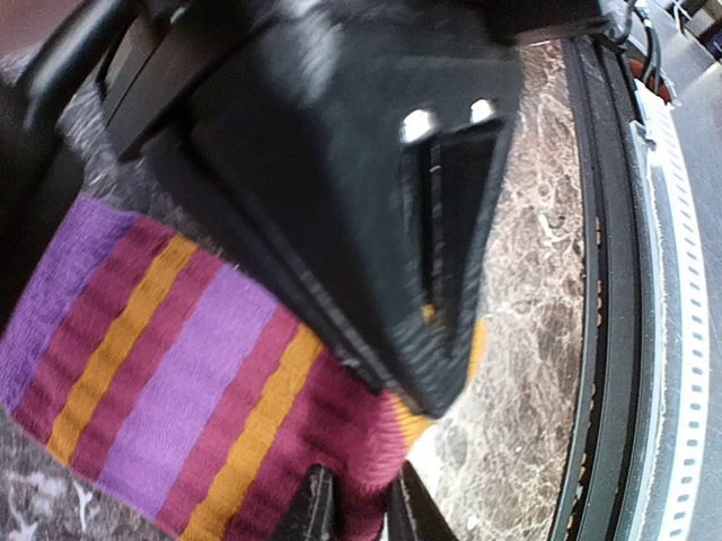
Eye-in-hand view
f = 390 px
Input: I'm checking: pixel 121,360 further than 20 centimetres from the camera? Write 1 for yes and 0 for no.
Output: 0
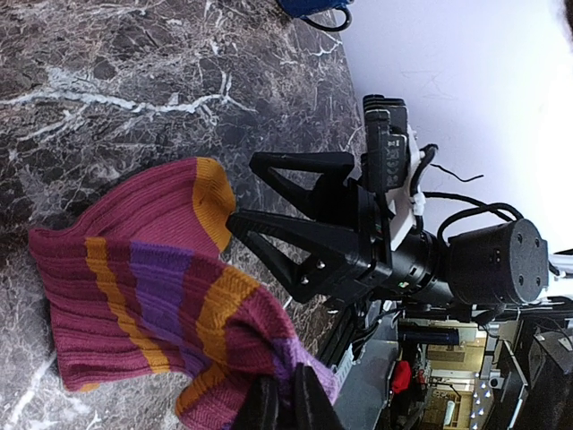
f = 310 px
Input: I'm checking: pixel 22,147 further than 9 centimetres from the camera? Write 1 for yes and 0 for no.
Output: 1
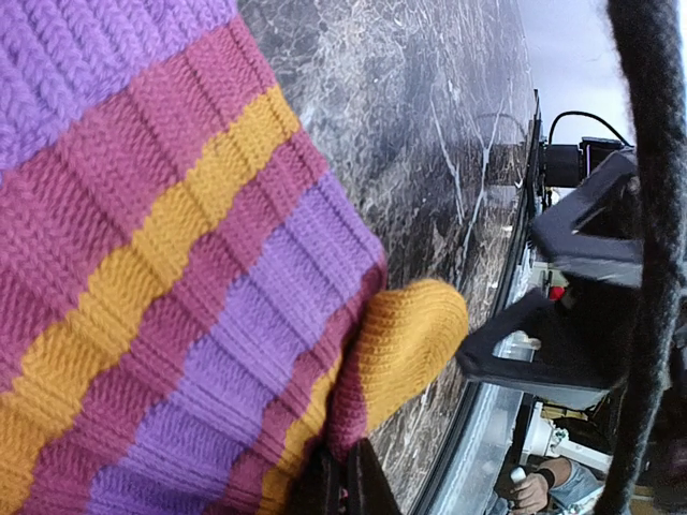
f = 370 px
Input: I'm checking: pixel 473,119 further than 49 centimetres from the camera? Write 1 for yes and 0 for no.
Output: 0
